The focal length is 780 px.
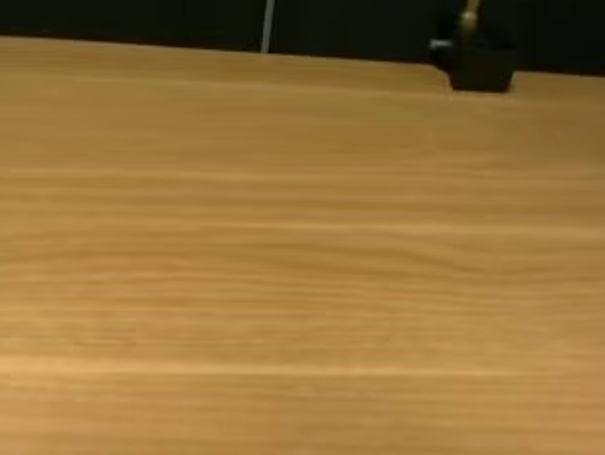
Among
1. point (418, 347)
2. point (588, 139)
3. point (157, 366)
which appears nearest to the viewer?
point (157, 366)

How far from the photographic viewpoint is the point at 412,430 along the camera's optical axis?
0.30 m

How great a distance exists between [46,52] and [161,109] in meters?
0.12

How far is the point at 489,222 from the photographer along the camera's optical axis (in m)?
0.45

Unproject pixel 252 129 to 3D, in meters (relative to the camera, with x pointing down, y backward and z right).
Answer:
(-0.062, -0.496, -0.033)

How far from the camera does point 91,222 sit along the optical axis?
381mm

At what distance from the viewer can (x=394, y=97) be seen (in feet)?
1.89

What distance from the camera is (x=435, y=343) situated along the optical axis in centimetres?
35.1

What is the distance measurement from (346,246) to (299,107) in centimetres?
16.4

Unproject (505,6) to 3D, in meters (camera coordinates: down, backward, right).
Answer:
(-0.203, -0.740, 0.184)

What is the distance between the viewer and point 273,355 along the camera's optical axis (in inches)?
12.82

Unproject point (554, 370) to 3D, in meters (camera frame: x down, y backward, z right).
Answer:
(0.062, -0.349, 0.108)

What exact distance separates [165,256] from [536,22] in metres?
0.52

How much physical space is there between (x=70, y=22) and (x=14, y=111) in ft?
0.77

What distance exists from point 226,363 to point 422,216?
17.1 centimetres

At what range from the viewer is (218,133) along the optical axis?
484mm

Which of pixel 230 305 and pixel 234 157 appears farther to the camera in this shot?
pixel 234 157

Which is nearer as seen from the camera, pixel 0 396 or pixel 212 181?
pixel 0 396

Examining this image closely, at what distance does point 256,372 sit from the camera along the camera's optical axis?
31.4 cm

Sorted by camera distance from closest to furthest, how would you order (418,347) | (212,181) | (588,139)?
(418,347), (212,181), (588,139)

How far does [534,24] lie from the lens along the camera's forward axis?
755mm

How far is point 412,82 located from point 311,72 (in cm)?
7.9

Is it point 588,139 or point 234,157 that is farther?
point 588,139
